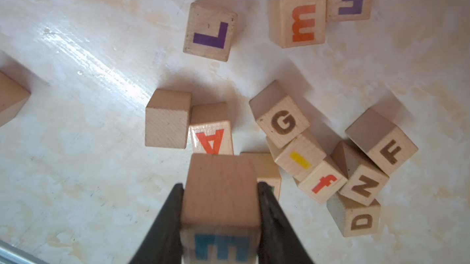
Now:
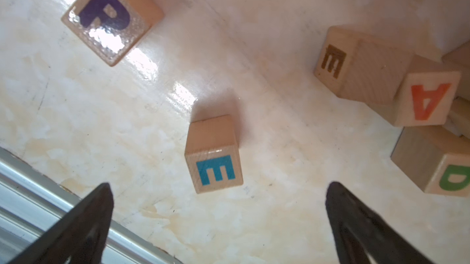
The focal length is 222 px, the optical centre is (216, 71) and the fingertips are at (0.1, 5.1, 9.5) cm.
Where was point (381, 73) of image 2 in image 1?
[168, 127]
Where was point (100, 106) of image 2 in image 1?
out of view
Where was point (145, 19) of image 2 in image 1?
out of view
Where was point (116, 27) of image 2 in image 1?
out of view
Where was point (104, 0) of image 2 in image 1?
out of view
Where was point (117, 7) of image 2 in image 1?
out of view
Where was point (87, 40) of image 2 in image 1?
out of view
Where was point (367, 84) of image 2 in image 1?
[162, 135]
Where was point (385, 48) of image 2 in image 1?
[164, 111]
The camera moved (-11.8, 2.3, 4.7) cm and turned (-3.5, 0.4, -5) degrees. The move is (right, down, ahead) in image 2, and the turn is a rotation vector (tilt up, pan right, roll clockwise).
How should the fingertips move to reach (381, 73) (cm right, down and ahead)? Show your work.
Match in image 1: (168, 127)
Lens distortion: small
Corrected for the turn = (168, 127) rotated by (3.5, -0.4, 5) degrees = (163, 108)
Shift in x = 163 - 381 = -218 px
Pixels from centre = 163 - 216 = -53 px
Depth = (focal length * move right - pixels from centre * move ahead) / shift = (222 * (-11.8) - (-53) * 4.7) / (-218) = (-2619.6 - (-249.1)) / (-218) = -2370.5 / (-218) = 10.9 cm
Right of the camera = (x - centre x) * depth / focal length = (381 - 216) * 10.9 / 222 = 8.1 cm
Down from the camera = (y - centre y) * depth / focal length = (73 - 71) * 10.9 / 222 = 0.1 cm
Offset = (right, down, depth) - fingertips = (8.1, 0.1, 10.9) - (0.1, 5.1, 9.5) = (8.0, -5.0, 1.4) cm
Between the fingers? no
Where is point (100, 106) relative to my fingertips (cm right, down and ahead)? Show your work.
Match in image 1: out of view, so can't triangulate
Depth ≈ 14.5 cm
Right of the camera ≈ -7.6 cm
Down from the camera ≈ 2.1 cm
Offset = (right, down, depth) - fingertips = (-7.6, 2.1, 14.5) - (0.1, 5.1, 9.5) = (-7.7, -3.0, 5.0) cm
Between the fingers? no
